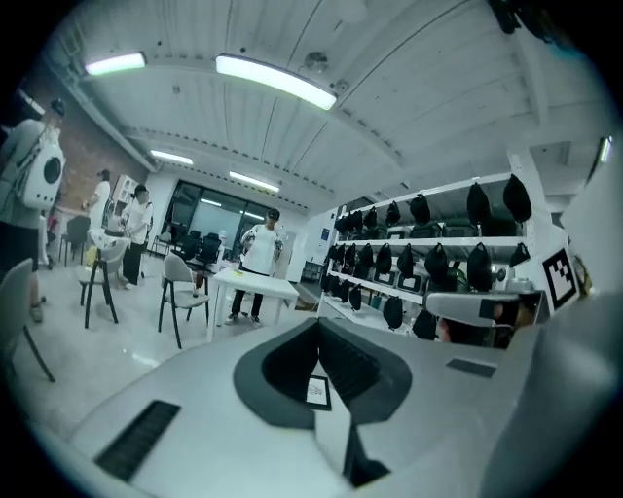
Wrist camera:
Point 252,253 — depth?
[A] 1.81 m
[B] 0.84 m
[A] 1.81 m
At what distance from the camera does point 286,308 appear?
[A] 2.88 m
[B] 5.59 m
[A] 2.88 m
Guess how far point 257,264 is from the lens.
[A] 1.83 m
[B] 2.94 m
[A] 1.83 m
